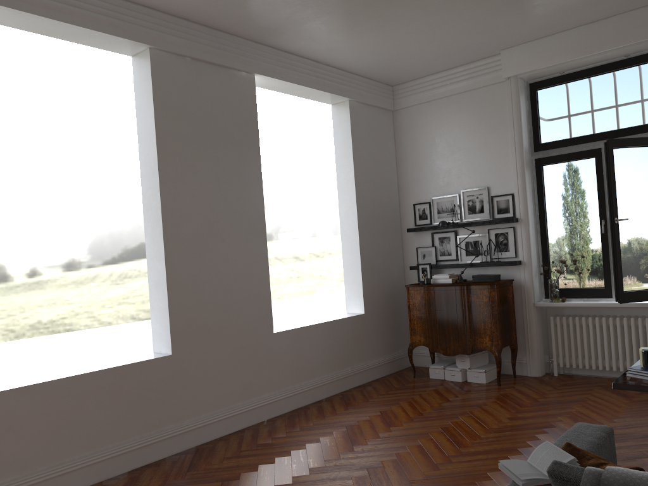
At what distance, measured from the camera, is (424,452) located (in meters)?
4.59

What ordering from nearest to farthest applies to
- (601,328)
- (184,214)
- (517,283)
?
(184,214) < (601,328) < (517,283)

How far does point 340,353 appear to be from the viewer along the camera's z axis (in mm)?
6850

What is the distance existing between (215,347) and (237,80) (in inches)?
108

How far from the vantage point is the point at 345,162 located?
734cm

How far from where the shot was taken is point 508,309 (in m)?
6.77

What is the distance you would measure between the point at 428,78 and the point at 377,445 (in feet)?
16.3

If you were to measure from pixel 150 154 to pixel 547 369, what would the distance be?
17.5 ft

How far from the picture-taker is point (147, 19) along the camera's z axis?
500 centimetres

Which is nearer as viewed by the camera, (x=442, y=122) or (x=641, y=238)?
(x=641, y=238)

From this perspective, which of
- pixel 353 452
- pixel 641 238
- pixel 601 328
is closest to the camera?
pixel 353 452

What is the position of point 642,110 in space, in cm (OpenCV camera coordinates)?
(354, -161, 623)

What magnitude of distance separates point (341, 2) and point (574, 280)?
4210 mm

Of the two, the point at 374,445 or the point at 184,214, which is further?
the point at 184,214

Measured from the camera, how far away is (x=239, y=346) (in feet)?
18.5

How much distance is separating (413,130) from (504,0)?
2543mm

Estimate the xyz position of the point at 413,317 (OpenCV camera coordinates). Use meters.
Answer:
(1.15, 0.80, 7.22)

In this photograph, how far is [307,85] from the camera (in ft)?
21.6

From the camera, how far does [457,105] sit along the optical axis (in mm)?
7366

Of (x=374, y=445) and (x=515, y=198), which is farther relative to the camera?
(x=515, y=198)

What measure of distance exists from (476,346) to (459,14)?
12.1ft

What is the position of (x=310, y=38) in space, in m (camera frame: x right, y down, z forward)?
(-0.15, -2.32, 6.02)

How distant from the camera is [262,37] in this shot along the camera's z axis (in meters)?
5.89
